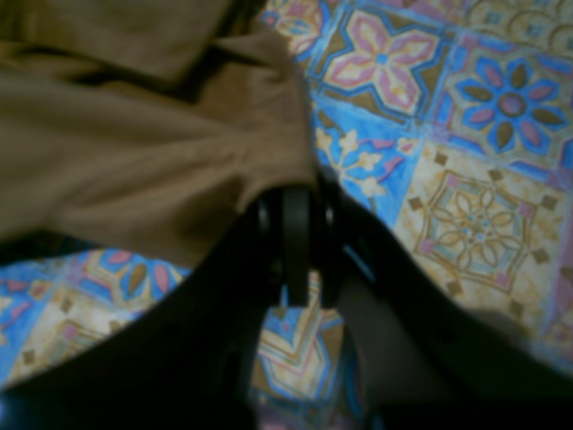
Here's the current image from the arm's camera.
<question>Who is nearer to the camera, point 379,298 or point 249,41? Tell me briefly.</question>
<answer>I'd say point 379,298.</answer>
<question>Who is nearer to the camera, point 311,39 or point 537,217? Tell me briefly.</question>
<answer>I'd say point 537,217.</answer>
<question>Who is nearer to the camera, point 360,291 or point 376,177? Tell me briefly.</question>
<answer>I'd say point 360,291.</answer>
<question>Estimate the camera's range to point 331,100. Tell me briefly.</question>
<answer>21.9 cm from the camera.</answer>
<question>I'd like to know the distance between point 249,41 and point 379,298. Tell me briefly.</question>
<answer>It's about 17.9 cm.</answer>
